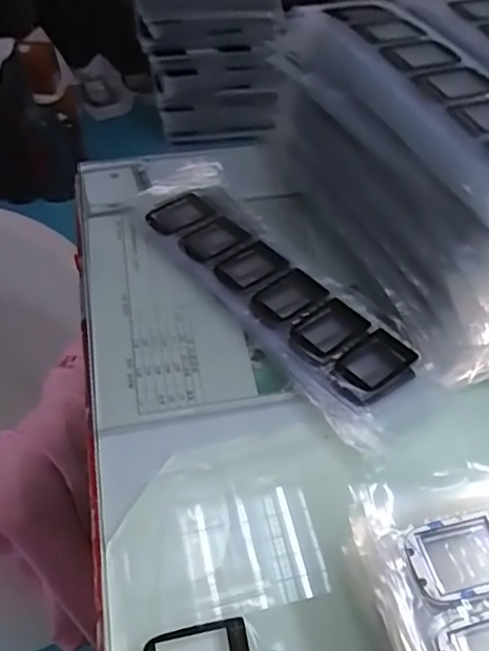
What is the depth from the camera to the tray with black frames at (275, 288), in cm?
43.9
